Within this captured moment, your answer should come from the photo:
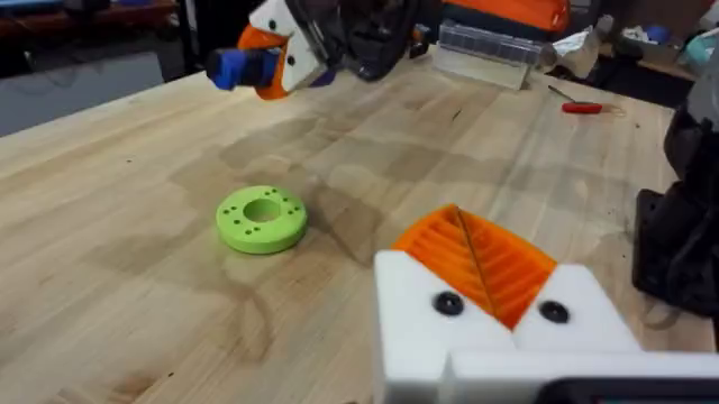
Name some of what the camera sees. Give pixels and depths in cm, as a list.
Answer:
- tabletop [134,157]: 49.7 cm

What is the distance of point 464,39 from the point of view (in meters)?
0.781

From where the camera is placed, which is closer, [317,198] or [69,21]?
[317,198]

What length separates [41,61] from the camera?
126.1 cm

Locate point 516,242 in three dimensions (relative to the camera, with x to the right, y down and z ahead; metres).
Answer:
(0.056, 0.013, 0.143)

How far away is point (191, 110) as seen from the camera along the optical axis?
60.5 centimetres

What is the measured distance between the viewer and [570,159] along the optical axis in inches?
23.46

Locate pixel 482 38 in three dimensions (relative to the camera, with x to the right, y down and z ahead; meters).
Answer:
(0.236, -0.314, 0.766)

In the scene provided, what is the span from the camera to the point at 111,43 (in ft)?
4.533

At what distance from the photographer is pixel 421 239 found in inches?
5.86

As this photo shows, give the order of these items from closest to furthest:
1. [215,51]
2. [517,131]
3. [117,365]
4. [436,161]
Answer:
[117,365] → [215,51] → [436,161] → [517,131]

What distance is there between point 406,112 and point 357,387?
47.8 centimetres

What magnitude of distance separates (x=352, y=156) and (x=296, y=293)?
0.242 m

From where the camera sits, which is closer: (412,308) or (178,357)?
(412,308)

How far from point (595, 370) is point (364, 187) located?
41.2 centimetres

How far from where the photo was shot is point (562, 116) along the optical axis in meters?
0.720

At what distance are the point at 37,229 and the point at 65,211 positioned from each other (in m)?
0.030

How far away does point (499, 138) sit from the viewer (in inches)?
24.78
